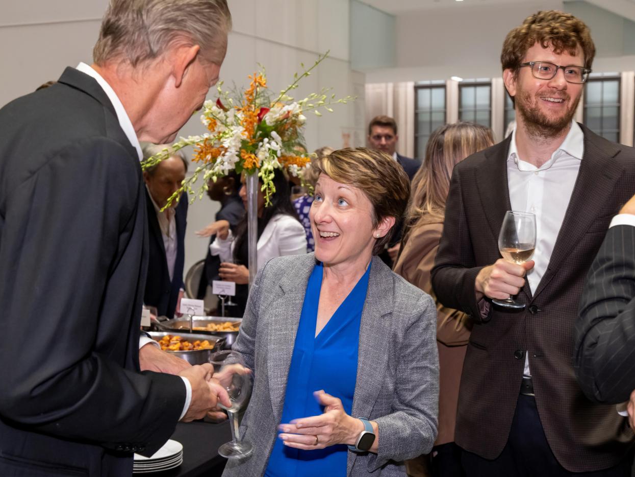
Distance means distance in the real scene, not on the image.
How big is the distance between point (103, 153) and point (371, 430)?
963mm

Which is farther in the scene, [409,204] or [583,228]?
[409,204]

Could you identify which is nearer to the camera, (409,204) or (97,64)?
(97,64)

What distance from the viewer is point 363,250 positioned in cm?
201

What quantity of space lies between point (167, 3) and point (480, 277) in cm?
120

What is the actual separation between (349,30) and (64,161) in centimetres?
819

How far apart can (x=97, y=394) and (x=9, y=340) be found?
16cm

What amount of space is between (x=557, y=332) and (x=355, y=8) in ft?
24.9

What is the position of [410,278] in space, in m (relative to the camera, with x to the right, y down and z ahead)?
(0.39, 0.16, 2.91)

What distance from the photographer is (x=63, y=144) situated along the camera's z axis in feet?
3.45

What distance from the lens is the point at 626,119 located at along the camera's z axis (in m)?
15.8

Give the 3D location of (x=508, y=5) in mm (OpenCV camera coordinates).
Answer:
(2372, -2883, 8719)

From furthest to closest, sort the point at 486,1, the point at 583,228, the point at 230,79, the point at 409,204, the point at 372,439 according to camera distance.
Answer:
the point at 486,1, the point at 230,79, the point at 409,204, the point at 583,228, the point at 372,439

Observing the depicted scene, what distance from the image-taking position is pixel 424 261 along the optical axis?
289 cm

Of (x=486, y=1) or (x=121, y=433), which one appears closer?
(x=121, y=433)

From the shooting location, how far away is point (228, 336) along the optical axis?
3.10 meters

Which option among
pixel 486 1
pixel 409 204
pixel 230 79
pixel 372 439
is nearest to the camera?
pixel 372 439

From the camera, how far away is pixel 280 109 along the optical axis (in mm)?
3105

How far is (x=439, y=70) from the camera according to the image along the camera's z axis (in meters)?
9.40

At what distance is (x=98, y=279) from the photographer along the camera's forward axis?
3.45 feet

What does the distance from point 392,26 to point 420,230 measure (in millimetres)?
7099

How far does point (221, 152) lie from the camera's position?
314cm

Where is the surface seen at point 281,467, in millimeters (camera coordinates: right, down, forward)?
(-94, 593, 1810)
